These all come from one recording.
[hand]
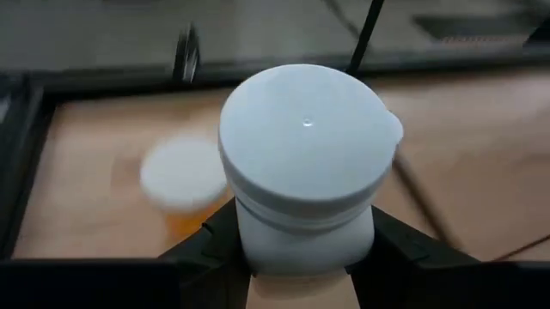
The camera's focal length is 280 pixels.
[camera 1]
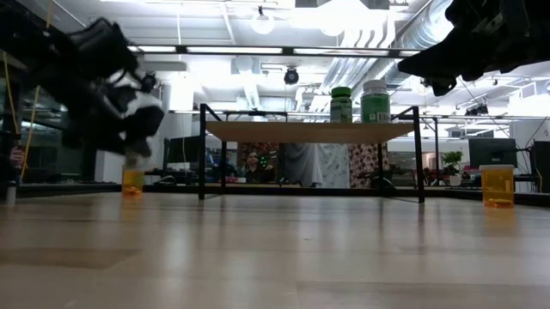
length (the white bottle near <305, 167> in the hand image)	5.7 centimeters
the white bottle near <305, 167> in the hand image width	3.6 centimeters
